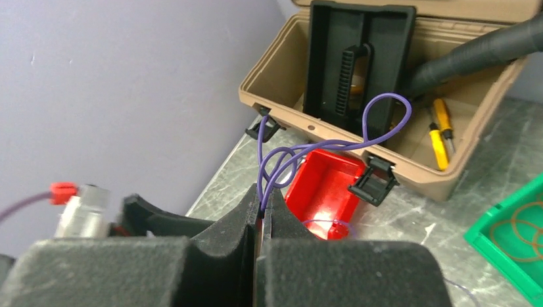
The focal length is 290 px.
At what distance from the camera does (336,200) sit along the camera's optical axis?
590 millimetres

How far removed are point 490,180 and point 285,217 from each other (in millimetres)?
525

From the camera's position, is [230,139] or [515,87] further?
[230,139]

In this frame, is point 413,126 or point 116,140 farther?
point 116,140

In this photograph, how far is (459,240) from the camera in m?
0.458

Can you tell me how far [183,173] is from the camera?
0.772m

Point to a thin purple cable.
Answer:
(380, 118)

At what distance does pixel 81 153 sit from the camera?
0.584m

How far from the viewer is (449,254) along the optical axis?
457 millimetres

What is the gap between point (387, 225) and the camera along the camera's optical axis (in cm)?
52.2

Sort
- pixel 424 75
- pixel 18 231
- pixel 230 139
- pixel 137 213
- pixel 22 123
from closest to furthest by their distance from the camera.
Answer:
pixel 137 213
pixel 424 75
pixel 22 123
pixel 18 231
pixel 230 139

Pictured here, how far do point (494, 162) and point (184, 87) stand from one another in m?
0.642

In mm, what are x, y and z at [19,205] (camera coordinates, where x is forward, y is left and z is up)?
(548, 481, -99)

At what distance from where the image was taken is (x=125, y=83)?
0.586 metres

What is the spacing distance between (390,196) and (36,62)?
670 mm

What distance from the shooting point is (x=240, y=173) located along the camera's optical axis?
755 millimetres

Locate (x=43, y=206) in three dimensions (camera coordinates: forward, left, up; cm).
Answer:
(57.6, 45.8, -10.6)

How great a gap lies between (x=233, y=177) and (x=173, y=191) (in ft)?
0.555
